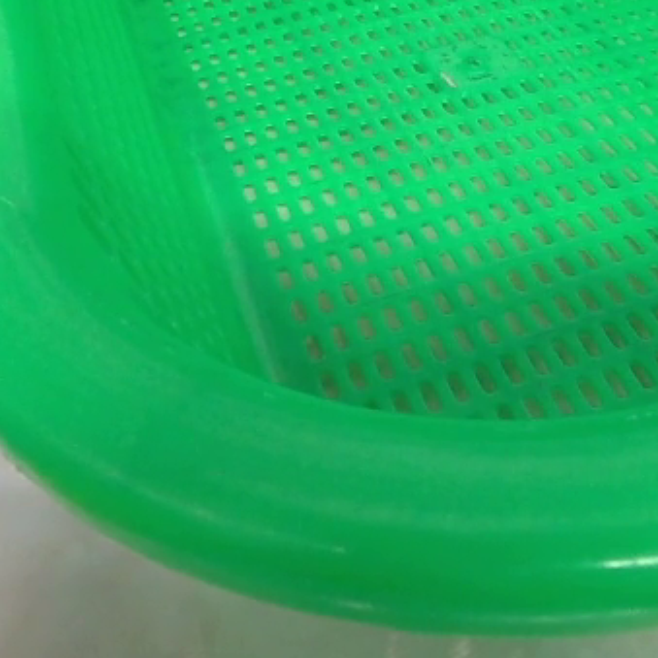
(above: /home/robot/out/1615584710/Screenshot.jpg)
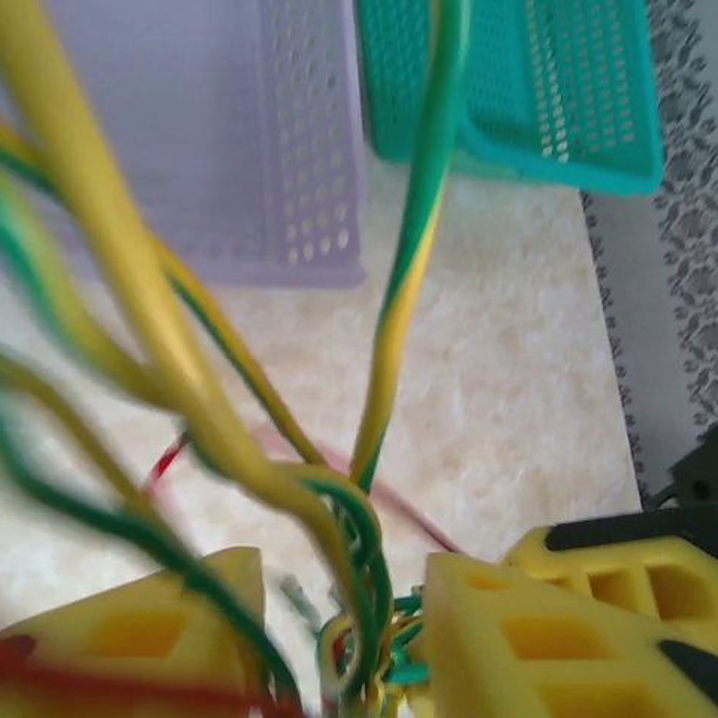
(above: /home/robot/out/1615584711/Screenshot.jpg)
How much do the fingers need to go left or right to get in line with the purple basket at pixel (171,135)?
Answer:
9.9cm to the left.
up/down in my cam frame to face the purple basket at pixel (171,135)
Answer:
Up.
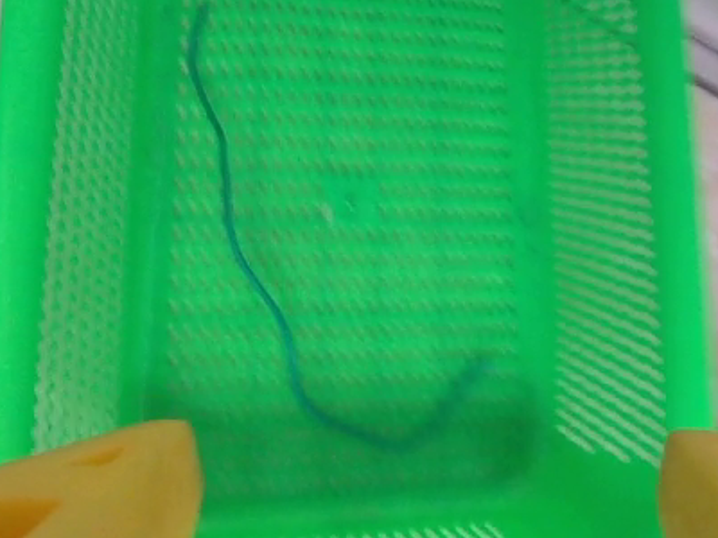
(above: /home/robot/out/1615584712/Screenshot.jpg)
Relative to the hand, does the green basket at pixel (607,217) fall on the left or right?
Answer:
Right.
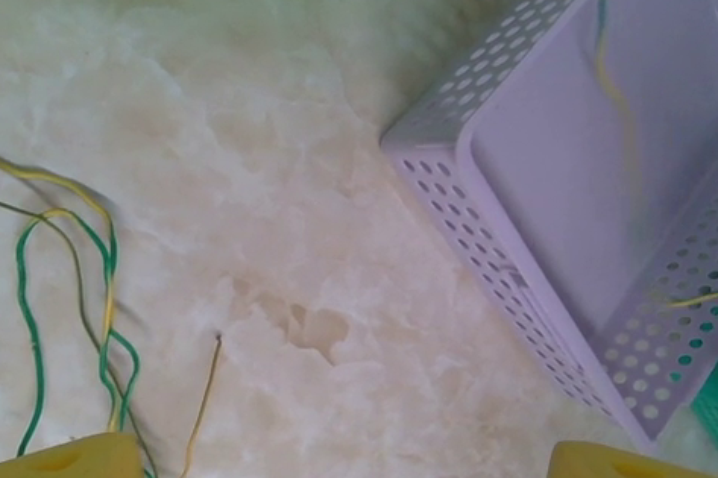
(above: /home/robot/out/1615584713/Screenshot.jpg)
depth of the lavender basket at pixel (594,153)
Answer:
Around 41.7cm.
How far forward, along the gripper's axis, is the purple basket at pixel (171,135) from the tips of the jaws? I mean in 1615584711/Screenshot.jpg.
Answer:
Around 28.5cm.
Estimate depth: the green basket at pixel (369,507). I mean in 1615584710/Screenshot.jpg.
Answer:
Around 5.6cm.
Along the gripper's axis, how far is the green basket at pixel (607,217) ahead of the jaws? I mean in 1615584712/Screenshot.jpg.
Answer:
Around 21.9cm.
